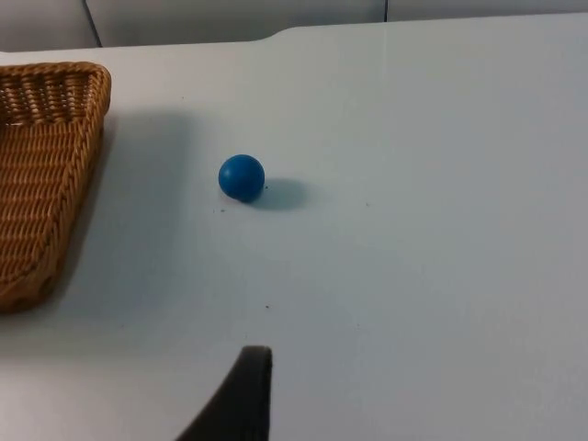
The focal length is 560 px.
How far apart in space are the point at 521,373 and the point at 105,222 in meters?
0.379

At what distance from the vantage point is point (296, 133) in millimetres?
598

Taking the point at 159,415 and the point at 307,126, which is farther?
the point at 307,126

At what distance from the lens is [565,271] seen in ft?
1.500

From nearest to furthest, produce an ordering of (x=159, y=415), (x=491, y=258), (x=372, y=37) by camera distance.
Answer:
(x=159, y=415) → (x=491, y=258) → (x=372, y=37)

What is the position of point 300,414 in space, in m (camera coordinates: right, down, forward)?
(0.006, 0.125, 0.394)

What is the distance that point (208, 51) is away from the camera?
71.8 cm

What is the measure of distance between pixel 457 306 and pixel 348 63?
360mm

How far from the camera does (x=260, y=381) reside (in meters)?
0.098

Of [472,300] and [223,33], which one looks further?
[223,33]

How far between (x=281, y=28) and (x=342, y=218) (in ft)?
1.258

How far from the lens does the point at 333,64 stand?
68.0cm

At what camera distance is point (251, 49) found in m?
0.716

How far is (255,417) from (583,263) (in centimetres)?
44.7

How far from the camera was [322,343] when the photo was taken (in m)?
0.429

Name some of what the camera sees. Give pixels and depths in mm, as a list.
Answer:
- ball (241, 176): 506 mm
- basket (40, 175): 569 mm

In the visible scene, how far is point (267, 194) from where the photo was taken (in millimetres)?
540

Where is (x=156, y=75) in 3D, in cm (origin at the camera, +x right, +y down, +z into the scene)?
(-16.7, -19.7, 68.9)
